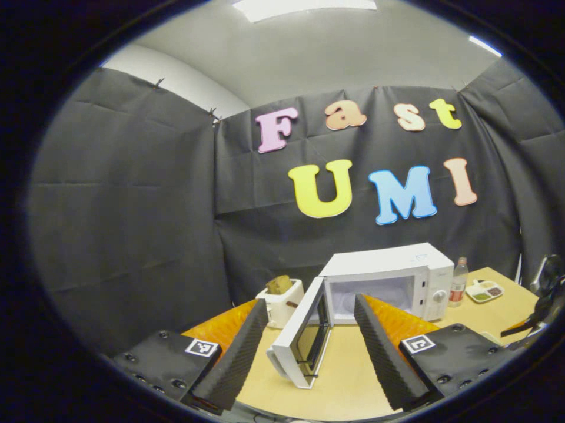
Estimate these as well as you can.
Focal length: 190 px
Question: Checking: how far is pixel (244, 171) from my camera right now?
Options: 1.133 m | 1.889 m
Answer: 1.133 m

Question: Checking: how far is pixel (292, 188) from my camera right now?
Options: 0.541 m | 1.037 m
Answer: 1.037 m

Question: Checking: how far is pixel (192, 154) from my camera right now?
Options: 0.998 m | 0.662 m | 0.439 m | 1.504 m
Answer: 0.998 m

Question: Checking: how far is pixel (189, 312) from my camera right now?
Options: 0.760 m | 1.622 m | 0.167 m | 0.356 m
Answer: 0.760 m

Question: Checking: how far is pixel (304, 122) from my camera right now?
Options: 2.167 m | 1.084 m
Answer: 1.084 m

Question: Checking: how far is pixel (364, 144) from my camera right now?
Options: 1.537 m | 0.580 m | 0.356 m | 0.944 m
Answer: 0.944 m

